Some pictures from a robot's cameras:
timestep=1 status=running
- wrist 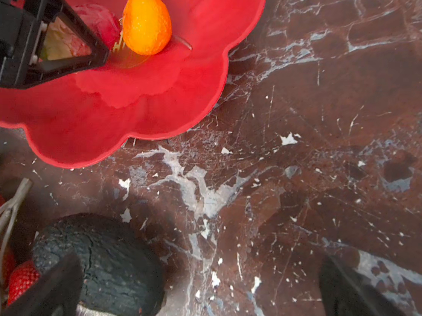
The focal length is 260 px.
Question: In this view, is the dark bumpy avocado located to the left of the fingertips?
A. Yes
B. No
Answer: A

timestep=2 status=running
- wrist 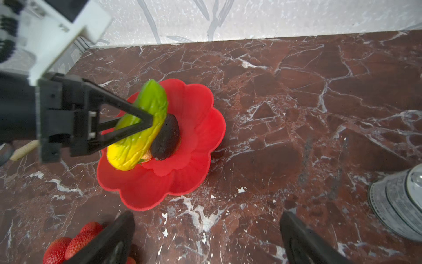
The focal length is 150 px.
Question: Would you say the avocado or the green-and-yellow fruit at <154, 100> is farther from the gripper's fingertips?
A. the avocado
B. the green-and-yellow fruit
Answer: A

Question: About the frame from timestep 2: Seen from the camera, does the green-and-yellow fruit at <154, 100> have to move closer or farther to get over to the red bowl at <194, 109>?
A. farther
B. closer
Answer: A

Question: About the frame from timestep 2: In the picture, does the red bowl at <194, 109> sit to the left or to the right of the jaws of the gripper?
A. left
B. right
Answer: A

